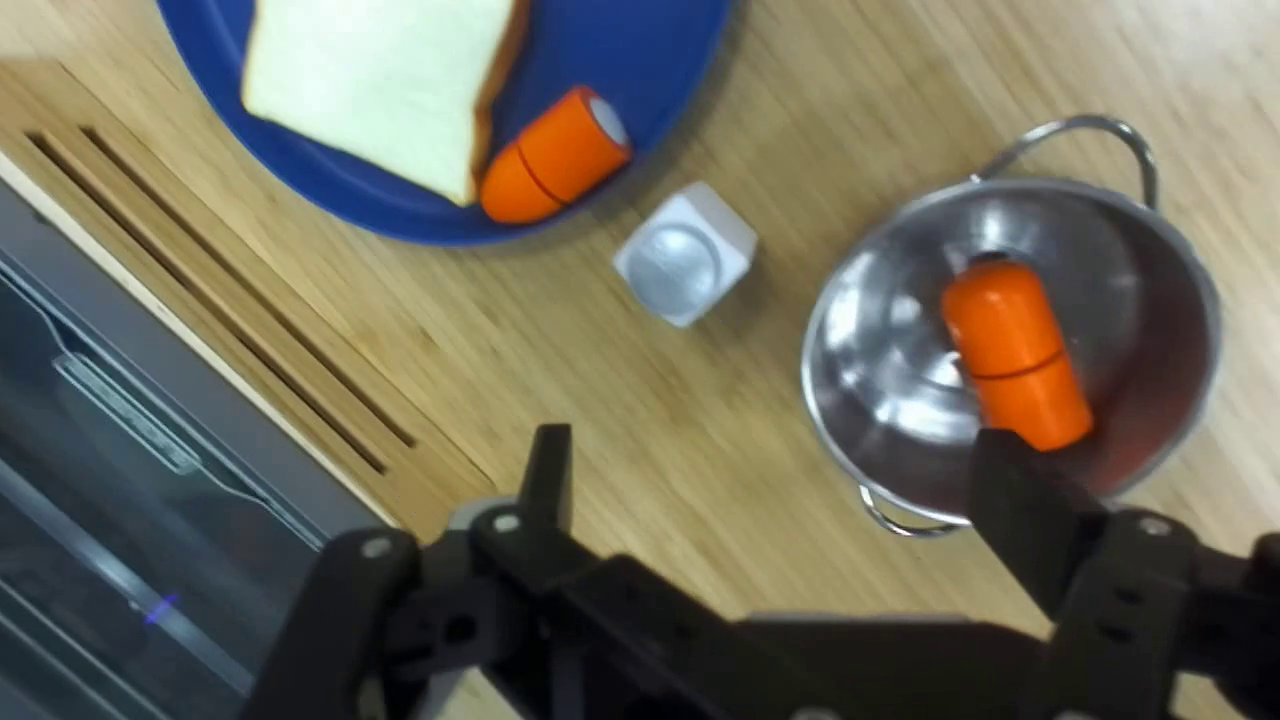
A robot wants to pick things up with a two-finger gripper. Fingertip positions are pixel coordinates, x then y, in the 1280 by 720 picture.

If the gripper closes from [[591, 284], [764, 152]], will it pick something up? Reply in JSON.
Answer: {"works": true}

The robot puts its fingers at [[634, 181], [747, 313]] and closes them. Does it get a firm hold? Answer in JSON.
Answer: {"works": true}

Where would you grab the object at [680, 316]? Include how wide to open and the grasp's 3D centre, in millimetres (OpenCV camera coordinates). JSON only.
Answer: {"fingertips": [[635, 191], [745, 305]], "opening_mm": 57, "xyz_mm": [18, -42, 265]}

